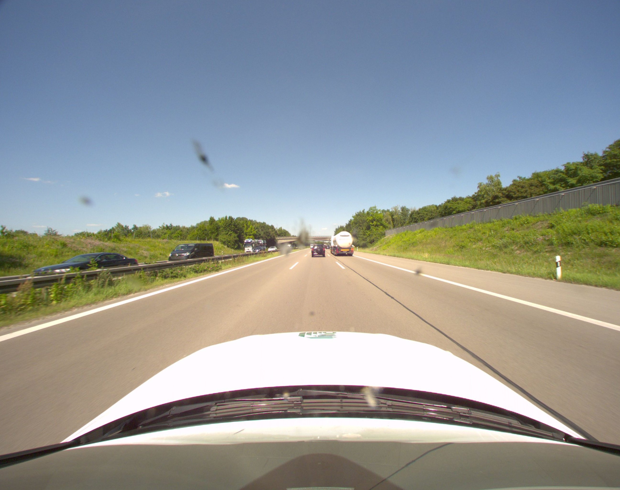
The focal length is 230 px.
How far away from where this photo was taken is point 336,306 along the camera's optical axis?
5.74m

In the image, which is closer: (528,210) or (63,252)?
(528,210)

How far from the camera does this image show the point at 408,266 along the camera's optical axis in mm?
16542

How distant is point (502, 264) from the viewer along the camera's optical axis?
15635 millimetres

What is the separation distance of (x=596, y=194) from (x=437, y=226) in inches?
802

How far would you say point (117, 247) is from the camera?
35984 millimetres

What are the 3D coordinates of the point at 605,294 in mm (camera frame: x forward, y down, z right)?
(7014, 1507, 8788)

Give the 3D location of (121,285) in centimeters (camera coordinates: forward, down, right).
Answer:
(800, 142, -665)

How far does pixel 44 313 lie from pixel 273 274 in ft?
26.4

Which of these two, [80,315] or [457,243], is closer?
[80,315]

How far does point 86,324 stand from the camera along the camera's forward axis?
15.2 ft

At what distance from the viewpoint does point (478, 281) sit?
941 cm

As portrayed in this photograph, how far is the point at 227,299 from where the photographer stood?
6734mm

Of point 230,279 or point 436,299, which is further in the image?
point 230,279

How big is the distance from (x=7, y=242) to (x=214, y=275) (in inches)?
1158

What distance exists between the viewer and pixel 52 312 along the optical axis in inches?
214

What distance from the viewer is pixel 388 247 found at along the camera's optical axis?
4458cm

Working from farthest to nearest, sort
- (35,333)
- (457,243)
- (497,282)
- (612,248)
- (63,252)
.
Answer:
1. (63,252)
2. (457,243)
3. (612,248)
4. (497,282)
5. (35,333)

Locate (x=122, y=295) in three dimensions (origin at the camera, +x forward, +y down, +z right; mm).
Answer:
(7343, 1623, -6087)

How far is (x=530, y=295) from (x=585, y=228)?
1233cm

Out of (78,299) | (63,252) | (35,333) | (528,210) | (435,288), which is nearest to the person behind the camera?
(35,333)

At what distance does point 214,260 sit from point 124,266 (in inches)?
277

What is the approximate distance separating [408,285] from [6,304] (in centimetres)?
1111
